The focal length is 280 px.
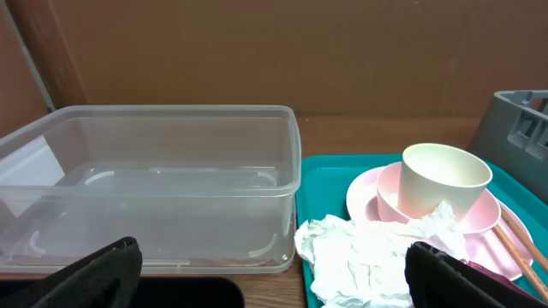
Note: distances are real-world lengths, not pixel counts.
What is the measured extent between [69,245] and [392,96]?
59.4cm

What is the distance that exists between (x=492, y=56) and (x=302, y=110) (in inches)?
15.24

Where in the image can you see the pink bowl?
(392, 205)

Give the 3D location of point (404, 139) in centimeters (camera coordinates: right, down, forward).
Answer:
(24.1, -2.8, 51.5)

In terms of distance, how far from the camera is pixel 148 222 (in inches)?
10.09

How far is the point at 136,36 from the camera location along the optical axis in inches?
21.24

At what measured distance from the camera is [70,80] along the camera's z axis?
0.594m

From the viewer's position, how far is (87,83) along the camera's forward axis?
59.6 cm

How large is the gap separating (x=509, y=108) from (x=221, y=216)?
0.437m

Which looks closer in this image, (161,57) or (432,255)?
(432,255)

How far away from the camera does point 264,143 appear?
0.398 meters

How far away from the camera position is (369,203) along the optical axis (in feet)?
1.137

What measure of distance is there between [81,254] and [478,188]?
0.388m

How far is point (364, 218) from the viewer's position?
1.058ft

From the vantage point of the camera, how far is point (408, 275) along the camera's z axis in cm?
9.5

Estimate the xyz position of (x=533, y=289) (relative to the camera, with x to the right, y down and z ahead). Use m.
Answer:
(0.230, 0.120, 0.246)

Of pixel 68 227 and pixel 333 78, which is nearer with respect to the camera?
pixel 68 227

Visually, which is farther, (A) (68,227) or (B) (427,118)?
(B) (427,118)
